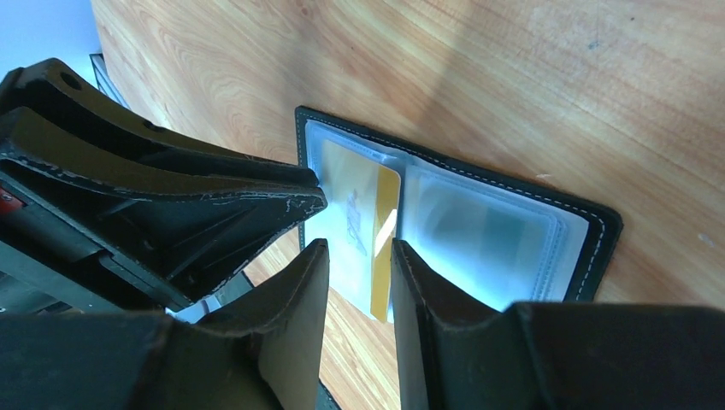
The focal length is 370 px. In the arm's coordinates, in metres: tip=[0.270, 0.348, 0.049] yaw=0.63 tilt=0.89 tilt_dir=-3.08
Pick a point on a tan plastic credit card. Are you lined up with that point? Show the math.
Tan plastic credit card: at (361, 183)
Going straight down, the gripper lands at: (387, 226)
Offset right in the picture ≈ -0.017 m
Offset up in the picture ≈ 0.016 m
Picture right, in the arm's axes = (cos(yaw), sin(yaw)) = (cos(0.63), sin(0.63)) = (0.808, 0.589)
Picture up, in the arm's axes = (-sin(yaw), cos(yaw)) = (-0.589, 0.808)
Move = offset right * picture right + offset up * picture up = -0.017 * (0.808, 0.589) + 0.016 * (-0.589, 0.808) = (-0.023, 0.003) m
Goal = tip + move = (0.270, 0.348) + (-0.023, 0.003) = (0.247, 0.351) m
Distance to move = sqrt((-0.023)^2 + 0.003^2) = 0.023 m
Lined up (within 0.02 m)? 0.023 >= 0.02, so no
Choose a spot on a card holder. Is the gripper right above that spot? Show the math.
Card holder: at (492, 225)
Going straight down, the gripper lands at: (387, 226)
Offset right in the picture ≈ 0.047 m
Offset up in the picture ≈ 0.018 m
Picture right, in the arm's axes = (cos(yaw), sin(yaw)) = (cos(0.63), sin(0.63)) = (0.808, 0.589)
Picture up, in the arm's axes = (-sin(yaw), cos(yaw)) = (-0.589, 0.808)
Move = offset right * picture right + offset up * picture up = 0.047 * (0.808, 0.589) + 0.018 * (-0.589, 0.808) = (0.027, 0.042) m
Goal = tip + move = (0.270, 0.348) + (0.027, 0.042) = (0.297, 0.390) m
Distance to move = sqrt(0.027^2 + 0.042^2) = 0.050 m
Lined up (within 0.02 m)? 0.050 >= 0.02, so no
